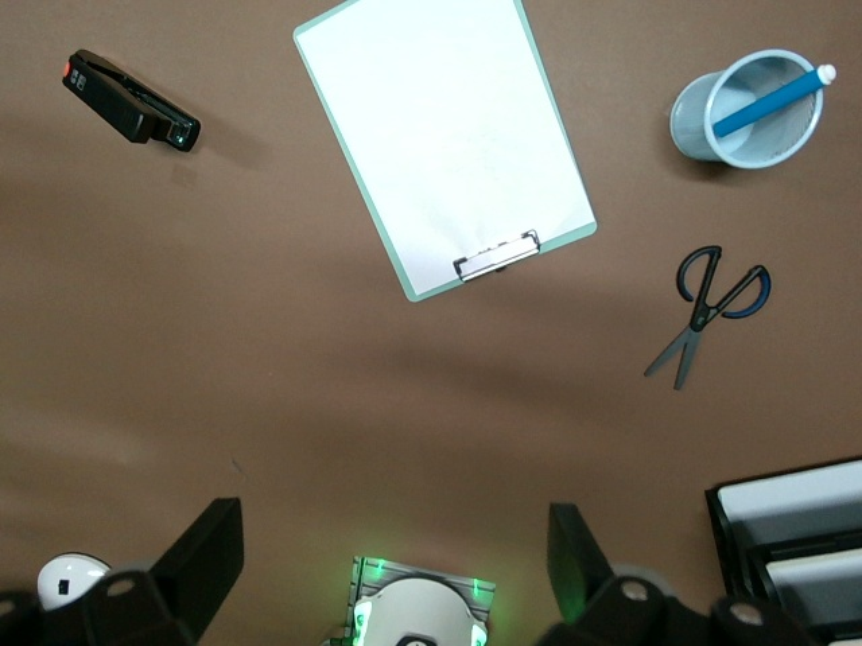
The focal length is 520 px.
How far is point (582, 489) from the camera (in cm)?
64.1
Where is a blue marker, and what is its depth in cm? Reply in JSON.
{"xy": [818, 77], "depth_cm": 39.4}
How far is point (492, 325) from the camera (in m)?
0.596
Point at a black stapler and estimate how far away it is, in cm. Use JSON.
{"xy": [121, 100], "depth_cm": 49.2}
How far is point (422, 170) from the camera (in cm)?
55.5
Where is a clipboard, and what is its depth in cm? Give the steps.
Position in the image: (435, 93)
Edges: (349, 163), (550, 86)
Size in pixels = sqrt((550 - 349)**2 + (163 - 86)**2) = 215 px
Physical size ~ 22.2 cm
Distance = focal length * physical size / size in pixels = 520 * 22.2 / 215 = 53.7 cm
